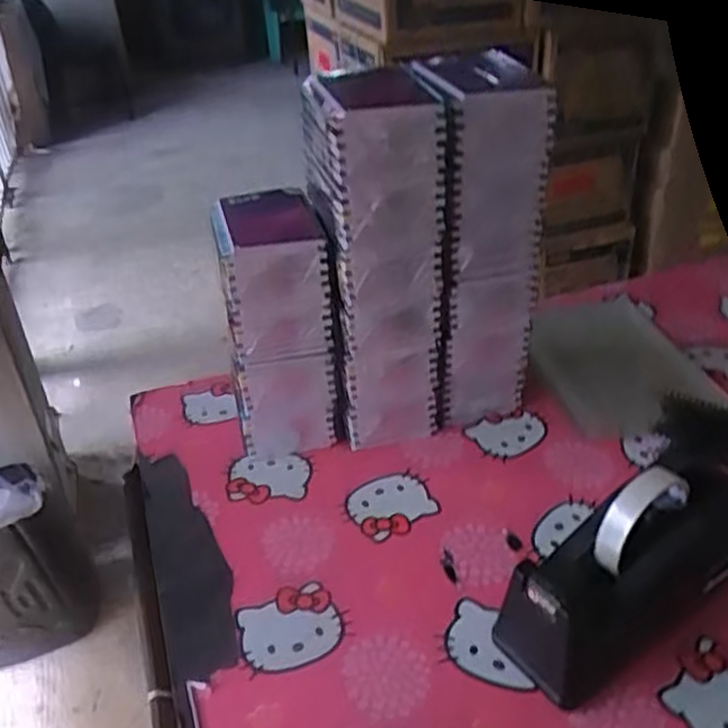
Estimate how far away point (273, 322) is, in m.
0.693
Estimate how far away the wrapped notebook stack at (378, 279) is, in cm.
71.4
